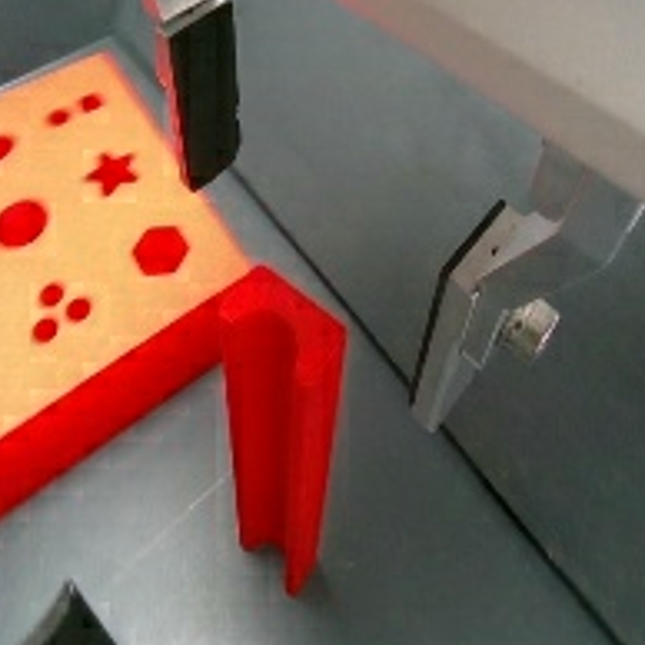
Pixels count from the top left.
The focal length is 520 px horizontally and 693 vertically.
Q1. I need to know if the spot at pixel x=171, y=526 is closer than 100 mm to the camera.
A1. No

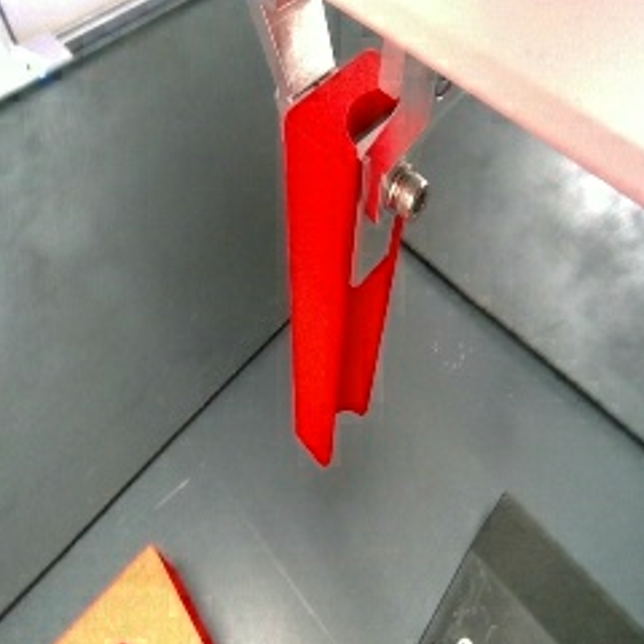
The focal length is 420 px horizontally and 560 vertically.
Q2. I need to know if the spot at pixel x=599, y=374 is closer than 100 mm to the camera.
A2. No

